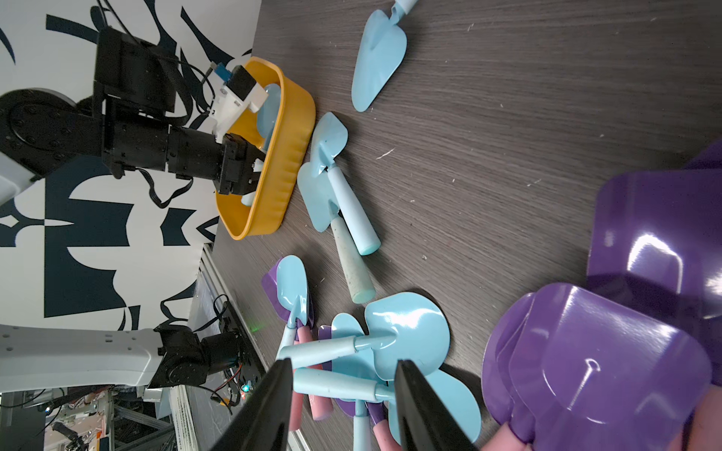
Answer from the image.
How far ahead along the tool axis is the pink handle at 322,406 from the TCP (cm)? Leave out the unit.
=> 11.3
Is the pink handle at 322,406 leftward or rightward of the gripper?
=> left
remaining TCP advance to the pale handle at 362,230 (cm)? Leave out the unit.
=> 17.7
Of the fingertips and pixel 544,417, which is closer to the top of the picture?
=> the fingertips
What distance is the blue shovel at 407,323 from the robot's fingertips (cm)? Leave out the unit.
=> 16.6
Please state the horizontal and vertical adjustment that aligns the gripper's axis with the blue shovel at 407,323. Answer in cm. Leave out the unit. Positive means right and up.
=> 5.7, -10.1
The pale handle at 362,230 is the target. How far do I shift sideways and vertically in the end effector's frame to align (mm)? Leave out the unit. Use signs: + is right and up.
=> 13, -35
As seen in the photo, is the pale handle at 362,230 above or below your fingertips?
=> above
